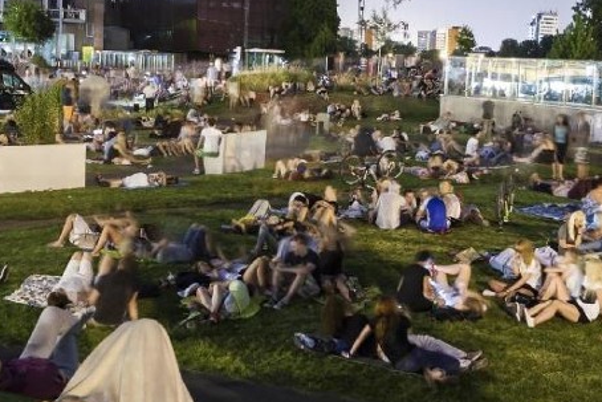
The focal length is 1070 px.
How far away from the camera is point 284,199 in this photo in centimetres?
2164

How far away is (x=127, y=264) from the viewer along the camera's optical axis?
11.8 metres

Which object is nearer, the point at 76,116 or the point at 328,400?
the point at 328,400

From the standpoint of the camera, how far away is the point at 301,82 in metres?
49.9

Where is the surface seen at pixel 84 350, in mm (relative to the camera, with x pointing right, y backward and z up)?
(-2271, -11102, -1570)

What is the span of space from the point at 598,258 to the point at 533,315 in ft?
4.77

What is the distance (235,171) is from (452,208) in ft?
27.8

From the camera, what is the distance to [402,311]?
438 inches

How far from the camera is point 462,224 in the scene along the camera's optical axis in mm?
18709

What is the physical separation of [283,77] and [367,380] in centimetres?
4023

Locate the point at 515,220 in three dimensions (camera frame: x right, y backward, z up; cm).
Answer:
(385, -1947, -35)

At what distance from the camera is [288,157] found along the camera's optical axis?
28893mm

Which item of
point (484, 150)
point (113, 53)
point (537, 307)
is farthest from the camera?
point (113, 53)

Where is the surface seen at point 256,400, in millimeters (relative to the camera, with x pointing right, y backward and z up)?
(-416, -9964, -1851)

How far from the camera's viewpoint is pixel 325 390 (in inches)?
406

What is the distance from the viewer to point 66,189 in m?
21.4

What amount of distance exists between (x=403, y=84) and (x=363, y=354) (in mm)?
39046

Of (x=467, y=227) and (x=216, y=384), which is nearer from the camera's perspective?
(x=216, y=384)

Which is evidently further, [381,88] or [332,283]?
[381,88]

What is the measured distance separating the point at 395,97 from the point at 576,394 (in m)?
37.1

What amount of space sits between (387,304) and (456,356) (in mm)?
853

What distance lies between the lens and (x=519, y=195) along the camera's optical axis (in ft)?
73.9

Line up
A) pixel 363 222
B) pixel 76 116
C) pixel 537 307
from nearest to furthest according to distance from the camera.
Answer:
pixel 537 307 → pixel 363 222 → pixel 76 116
